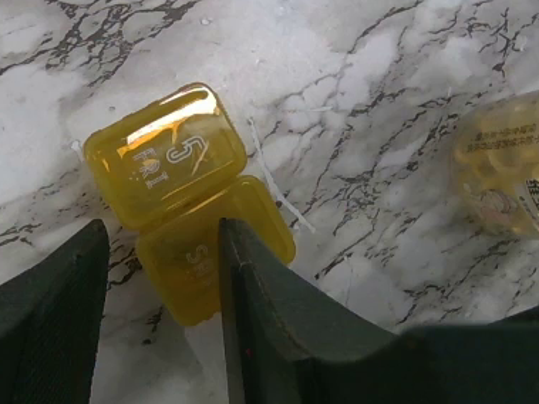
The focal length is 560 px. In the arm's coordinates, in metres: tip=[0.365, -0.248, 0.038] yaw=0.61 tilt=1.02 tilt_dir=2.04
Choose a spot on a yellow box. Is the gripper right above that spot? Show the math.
Yellow box: at (167, 155)
Where the gripper would land: (163, 231)
Error right in the picture ≈ 0.001 m
Error up in the picture ≈ 0.020 m
Picture right, in the arm's axes = (cos(yaw), sin(yaw)) = (cos(0.61), sin(0.61)) = (0.820, 0.573)
Picture up, in the arm's axes = (-sin(yaw), cos(yaw)) = (-0.573, 0.820)
Move = error right * picture right + error up * picture up = 0.001 * (0.820, 0.573) + 0.020 * (-0.573, 0.820) = (-0.011, 0.017) m
Target = tip + move = (0.365, -0.248) + (-0.011, 0.017) = (0.354, -0.231) m
Length of the move = sqrt((-0.011)^2 + 0.017^2) = 0.02025 m
Lined up (within 0.02 m)? 0.02025 >= 0.02, so no
